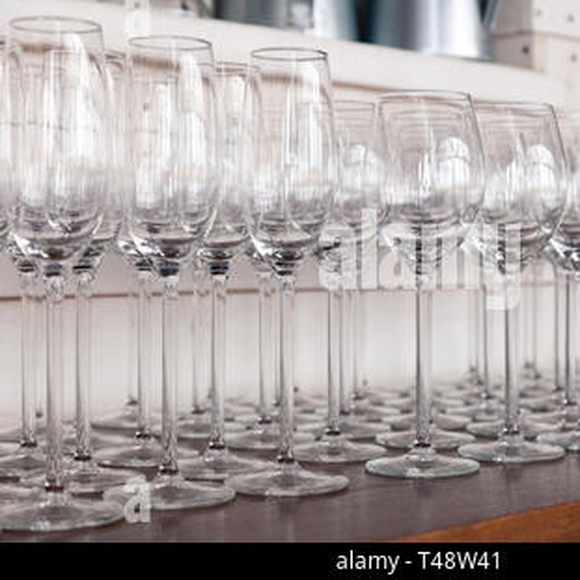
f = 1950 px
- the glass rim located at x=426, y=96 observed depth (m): 1.061
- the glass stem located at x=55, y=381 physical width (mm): 7
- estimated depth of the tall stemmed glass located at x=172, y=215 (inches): 37.3
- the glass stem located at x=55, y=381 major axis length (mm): 103
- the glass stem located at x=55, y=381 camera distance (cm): 91.6
